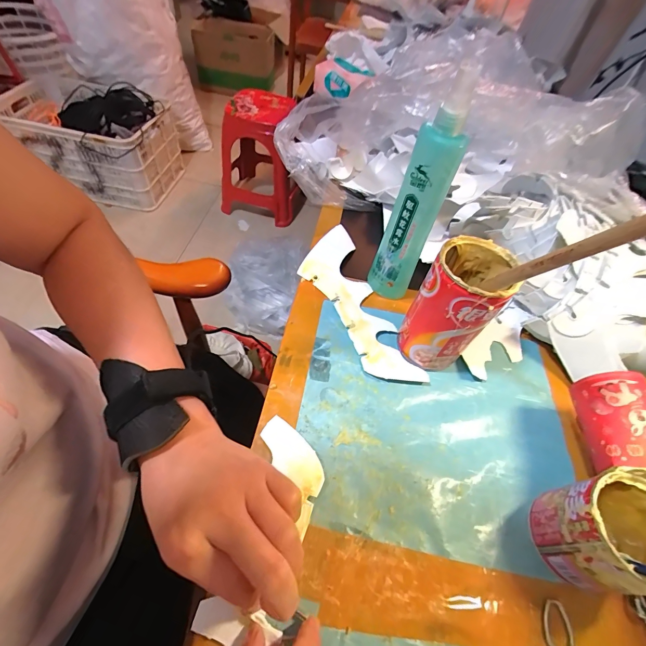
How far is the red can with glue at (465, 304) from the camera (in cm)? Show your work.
Edge pixels: (495, 243), (421, 368)
True span ≈ 13.2 cm
Span in pixels = √((495 - 421)² + (368 - 243)²) = 145 px
Focal length ≈ 330 px
Depth = focal length · true span / span in pixels = 330 · 13.2 / 145 = 30.0 cm
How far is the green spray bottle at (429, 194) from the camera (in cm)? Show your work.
Edge pixels: (471, 61), (386, 297)
True span ≈ 23.4 cm
Span in pixels = √((471 - 386)² + (297 - 61)²) = 251 px
Depth = focal length · true span / span in pixels = 330 · 23.4 / 251 = 30.8 cm
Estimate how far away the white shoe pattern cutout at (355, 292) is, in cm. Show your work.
Edge pixels: (330, 230), (418, 383)
True span ≈ 19.7 cm
Span in pixels = √((418 - 330)² + (383 - 230)²) = 177 px
Depth = focal length · true span / span in pixels = 330 · 19.7 / 177 = 36.7 cm
